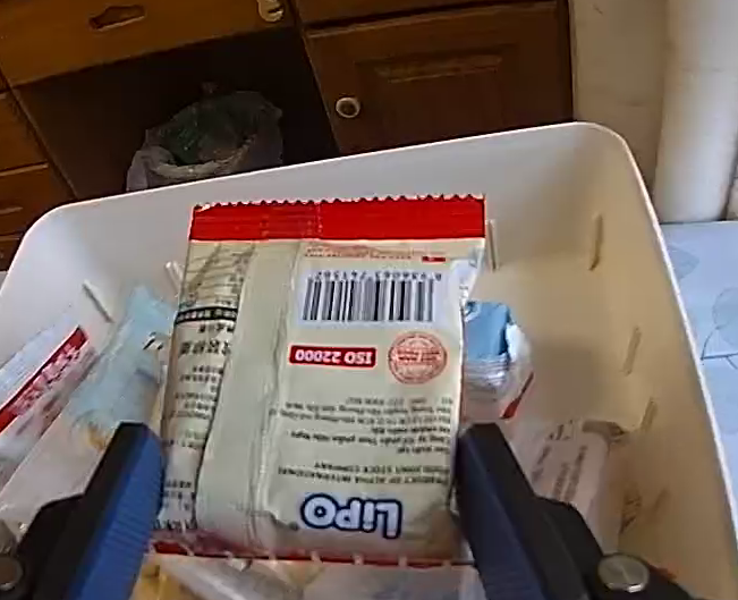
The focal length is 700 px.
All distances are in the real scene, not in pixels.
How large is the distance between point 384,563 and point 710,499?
0.463 ft

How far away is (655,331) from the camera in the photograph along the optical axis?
0.861ft

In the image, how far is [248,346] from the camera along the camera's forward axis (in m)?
0.13

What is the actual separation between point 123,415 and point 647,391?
21.5 centimetres

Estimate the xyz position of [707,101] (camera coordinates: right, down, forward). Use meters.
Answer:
(0.174, -0.097, 0.313)

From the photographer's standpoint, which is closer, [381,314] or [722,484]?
[381,314]

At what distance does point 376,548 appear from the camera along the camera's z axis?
11.1cm

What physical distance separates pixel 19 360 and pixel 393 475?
0.21 meters

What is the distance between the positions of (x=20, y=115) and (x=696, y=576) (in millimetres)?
1102

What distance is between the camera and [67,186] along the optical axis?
1111mm

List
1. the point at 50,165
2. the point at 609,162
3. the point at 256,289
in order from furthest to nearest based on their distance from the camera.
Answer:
the point at 50,165 > the point at 609,162 > the point at 256,289

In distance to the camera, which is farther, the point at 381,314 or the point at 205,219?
the point at 205,219

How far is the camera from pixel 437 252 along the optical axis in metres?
0.14

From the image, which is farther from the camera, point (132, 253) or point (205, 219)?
point (132, 253)

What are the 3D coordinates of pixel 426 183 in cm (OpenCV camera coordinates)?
(2.8, -5.6, 33.1)

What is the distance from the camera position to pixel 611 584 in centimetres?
7.8

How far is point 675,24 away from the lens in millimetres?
293

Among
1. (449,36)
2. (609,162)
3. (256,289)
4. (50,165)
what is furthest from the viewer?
(50,165)

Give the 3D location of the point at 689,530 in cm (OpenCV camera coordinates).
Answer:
(11.3, 8.1, 21.6)

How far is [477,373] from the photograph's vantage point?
27.0 cm

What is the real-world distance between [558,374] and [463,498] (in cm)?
23.0

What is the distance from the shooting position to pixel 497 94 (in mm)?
886

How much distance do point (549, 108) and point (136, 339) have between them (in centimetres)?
75.2
